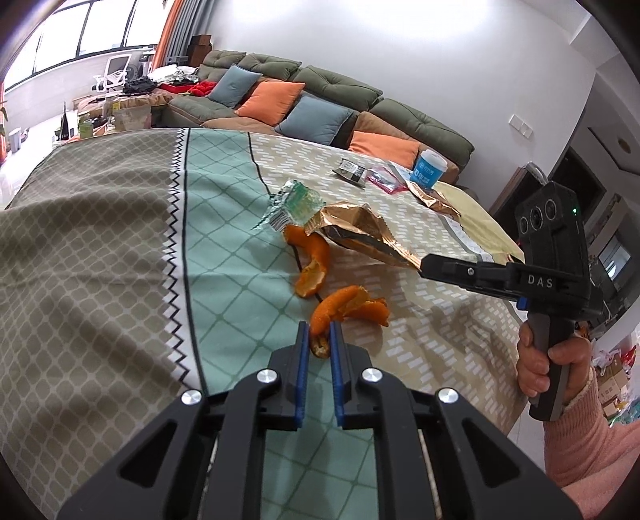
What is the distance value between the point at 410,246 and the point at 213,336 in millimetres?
221

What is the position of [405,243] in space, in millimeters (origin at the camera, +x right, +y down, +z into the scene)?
(94, -24, 262)

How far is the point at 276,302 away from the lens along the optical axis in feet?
0.480

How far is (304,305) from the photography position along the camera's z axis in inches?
6.03

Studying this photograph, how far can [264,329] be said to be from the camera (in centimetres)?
13.2

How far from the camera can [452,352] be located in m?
0.172

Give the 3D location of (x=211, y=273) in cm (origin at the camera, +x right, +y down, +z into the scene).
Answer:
(-6.9, 0.5, 14.2)

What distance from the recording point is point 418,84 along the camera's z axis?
4.143ft

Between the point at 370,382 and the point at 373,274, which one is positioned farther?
the point at 373,274

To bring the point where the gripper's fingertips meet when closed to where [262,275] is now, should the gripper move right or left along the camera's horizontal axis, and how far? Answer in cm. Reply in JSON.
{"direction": "left", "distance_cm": 3.9}

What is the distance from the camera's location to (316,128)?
133.8cm

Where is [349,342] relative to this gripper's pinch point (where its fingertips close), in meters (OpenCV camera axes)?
(0.017, 0.013, 0.016)

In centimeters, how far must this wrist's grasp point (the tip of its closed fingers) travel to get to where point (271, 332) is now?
2.8

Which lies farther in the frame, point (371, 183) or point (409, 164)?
point (409, 164)

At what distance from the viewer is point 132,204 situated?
0.140m

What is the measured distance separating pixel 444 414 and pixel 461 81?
1.866 m

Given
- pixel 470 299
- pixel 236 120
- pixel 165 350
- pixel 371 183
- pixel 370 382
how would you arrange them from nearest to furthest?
pixel 370 382
pixel 165 350
pixel 470 299
pixel 371 183
pixel 236 120

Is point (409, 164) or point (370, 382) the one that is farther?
point (409, 164)

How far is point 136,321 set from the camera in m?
0.102

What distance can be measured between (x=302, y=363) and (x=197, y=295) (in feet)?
0.261

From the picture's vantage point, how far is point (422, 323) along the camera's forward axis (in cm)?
18.2

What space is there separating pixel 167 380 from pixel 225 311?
5.2 cm

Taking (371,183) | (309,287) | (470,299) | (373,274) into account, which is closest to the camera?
(309,287)

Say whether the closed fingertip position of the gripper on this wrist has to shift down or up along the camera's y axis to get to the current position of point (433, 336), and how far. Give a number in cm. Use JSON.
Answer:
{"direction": "down", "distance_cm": 2.3}

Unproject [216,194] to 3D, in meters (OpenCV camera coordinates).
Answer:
(-0.092, -0.062, 0.195)

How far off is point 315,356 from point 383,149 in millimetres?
1329

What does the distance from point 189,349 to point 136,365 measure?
0.031 m
